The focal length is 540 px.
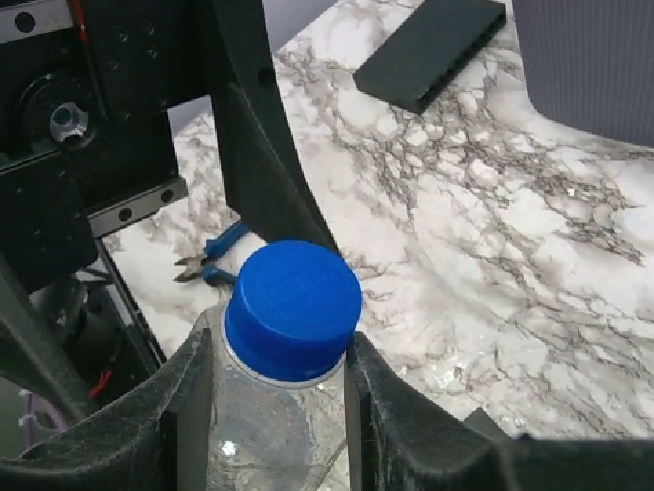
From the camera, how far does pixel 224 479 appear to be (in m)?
0.138

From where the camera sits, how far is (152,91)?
0.637ft

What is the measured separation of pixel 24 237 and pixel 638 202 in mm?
471

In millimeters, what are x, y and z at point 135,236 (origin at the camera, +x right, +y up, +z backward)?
(-243, 11, -679)

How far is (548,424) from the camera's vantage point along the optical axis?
1.320 ft

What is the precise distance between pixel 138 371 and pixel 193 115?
0.393 m

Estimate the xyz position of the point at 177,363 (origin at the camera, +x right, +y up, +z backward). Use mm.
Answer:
(-32, -25, -114)

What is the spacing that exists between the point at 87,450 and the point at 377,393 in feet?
0.161

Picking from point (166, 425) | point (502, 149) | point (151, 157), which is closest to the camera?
point (166, 425)

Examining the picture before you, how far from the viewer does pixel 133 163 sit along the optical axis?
214 mm

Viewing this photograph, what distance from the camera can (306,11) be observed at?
812 mm

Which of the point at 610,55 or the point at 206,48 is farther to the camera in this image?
the point at 610,55

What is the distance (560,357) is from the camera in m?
0.425

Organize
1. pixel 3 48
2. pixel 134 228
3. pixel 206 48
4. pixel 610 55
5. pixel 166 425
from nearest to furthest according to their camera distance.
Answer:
pixel 166 425, pixel 3 48, pixel 206 48, pixel 610 55, pixel 134 228

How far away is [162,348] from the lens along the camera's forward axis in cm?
57.1

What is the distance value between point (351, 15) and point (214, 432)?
726 millimetres

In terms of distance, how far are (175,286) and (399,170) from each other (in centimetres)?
28.0

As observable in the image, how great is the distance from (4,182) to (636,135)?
499 mm

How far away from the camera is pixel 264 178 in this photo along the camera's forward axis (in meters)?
0.202

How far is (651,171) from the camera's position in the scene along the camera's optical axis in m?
0.481

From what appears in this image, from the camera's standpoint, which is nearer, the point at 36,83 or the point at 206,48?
the point at 36,83

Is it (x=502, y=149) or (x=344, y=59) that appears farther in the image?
(x=344, y=59)

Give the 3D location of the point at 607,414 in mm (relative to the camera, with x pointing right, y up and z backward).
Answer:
(204, -123, -392)
